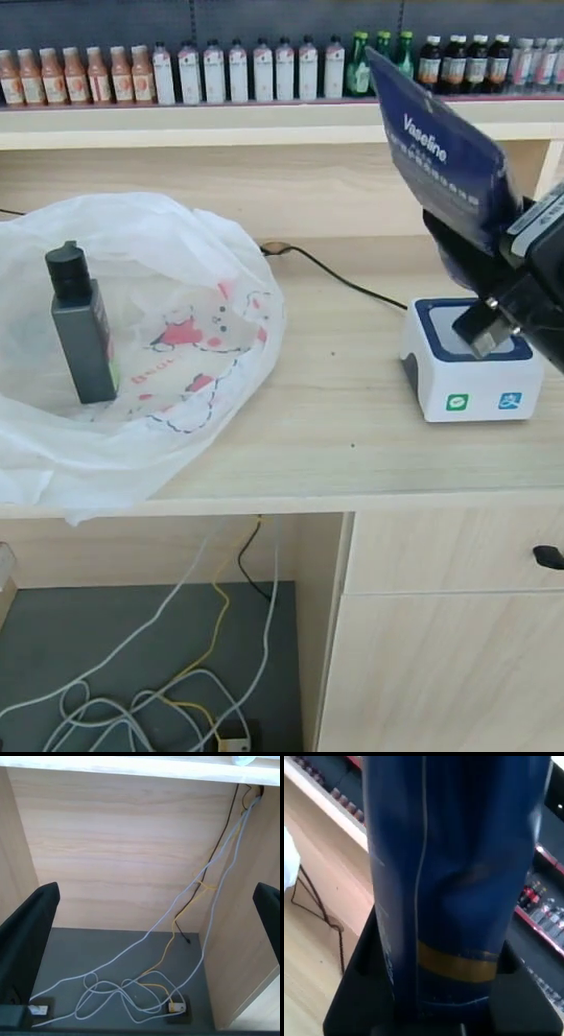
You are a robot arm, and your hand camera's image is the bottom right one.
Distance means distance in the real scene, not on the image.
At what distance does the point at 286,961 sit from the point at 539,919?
179.1 cm

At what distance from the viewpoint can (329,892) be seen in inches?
22.96

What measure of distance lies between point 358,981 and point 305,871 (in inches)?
20.08

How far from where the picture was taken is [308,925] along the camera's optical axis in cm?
46.5

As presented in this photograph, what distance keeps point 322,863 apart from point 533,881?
161.6cm

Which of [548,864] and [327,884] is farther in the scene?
[548,864]

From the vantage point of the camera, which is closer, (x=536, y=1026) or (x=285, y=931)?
(x=536, y=1026)

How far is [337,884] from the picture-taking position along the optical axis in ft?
1.91

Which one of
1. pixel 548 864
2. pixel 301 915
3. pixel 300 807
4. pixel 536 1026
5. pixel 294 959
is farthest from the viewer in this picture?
pixel 548 864

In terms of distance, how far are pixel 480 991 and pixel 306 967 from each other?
0.36 m

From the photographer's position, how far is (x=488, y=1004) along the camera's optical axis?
0.232 feet

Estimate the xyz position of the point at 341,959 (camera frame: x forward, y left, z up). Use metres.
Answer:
(0.460, 0.138, -0.106)

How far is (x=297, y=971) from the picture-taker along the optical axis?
356 millimetres

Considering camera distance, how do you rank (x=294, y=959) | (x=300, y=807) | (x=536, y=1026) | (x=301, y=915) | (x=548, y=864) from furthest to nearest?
1. (x=548, y=864)
2. (x=300, y=807)
3. (x=301, y=915)
4. (x=294, y=959)
5. (x=536, y=1026)

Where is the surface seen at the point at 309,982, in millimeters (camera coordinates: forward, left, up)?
(356, 151, -114)

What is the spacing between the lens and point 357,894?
0.58 meters

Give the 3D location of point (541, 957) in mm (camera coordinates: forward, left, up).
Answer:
(1959, -799, -424)

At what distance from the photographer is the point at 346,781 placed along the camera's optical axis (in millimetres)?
1909

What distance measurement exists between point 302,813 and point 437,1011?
602 millimetres

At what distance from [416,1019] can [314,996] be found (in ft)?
1.07

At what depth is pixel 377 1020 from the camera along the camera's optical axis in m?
0.07

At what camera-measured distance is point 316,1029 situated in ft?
1.00

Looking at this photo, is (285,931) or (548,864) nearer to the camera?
(285,931)
